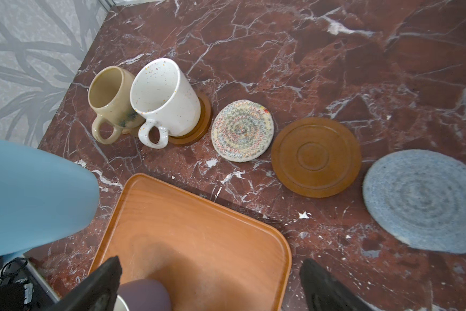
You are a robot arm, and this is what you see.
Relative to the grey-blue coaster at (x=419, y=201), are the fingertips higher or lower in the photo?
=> In the photo, the fingertips appear lower than the grey-blue coaster at (x=419, y=201).
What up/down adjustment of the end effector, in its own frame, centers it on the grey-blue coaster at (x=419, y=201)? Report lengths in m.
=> It's 0.04m down in the gripper's frame.
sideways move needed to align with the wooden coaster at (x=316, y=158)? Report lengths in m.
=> 0.16m to the right, roughly.
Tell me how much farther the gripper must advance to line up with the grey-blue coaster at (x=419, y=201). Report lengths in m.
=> Looks like 0.10m.
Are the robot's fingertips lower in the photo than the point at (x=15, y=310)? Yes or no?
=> No.
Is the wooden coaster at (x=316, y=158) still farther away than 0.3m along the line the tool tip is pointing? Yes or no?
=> no
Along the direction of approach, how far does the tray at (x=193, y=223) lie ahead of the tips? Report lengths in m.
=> Looks like 0.16m.
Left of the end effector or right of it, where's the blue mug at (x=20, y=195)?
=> That's left.
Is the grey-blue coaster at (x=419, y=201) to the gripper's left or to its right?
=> Going by the photo, right.
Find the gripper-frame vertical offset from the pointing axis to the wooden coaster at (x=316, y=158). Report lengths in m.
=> It's 0.02m down.
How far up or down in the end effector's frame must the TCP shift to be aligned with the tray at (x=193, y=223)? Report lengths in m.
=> The gripper should go 0.13m down.
